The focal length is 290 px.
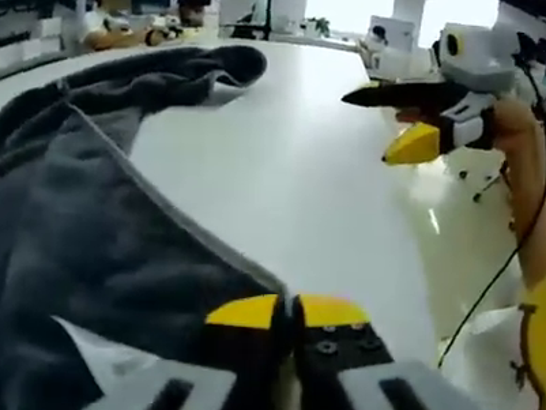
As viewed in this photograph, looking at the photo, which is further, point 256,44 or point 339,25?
point 339,25

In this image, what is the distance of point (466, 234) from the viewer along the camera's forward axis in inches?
59.10

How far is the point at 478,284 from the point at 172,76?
5.098 feet

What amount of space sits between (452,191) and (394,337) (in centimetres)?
225.6

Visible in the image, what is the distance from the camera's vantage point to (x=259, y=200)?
8.40 inches

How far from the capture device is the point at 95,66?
29.7 cm

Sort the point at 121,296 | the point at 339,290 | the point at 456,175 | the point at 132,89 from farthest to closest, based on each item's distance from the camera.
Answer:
the point at 456,175 > the point at 132,89 > the point at 339,290 > the point at 121,296

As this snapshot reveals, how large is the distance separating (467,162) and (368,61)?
2867mm

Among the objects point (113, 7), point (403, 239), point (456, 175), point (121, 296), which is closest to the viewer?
point (121, 296)

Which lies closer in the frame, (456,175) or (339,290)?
(339,290)

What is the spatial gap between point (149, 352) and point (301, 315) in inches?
2.77

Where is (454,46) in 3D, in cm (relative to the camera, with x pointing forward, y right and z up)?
(20.0, 17.2, 14.5)

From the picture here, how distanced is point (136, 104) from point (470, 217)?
6.718 feet

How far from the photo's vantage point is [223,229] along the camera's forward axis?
184mm

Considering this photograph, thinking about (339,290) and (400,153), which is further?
(400,153)

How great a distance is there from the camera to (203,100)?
0.405 m

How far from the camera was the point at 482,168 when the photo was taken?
7.622 feet

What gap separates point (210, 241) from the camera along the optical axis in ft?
0.531

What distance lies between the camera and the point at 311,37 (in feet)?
9.841

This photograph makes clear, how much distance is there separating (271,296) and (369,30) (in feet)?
18.535

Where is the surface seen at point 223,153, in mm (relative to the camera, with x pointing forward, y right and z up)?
(270, -48, 49)

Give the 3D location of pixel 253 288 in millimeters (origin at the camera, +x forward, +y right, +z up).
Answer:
(141, -10, -42)

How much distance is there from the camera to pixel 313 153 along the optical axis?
0.286 m
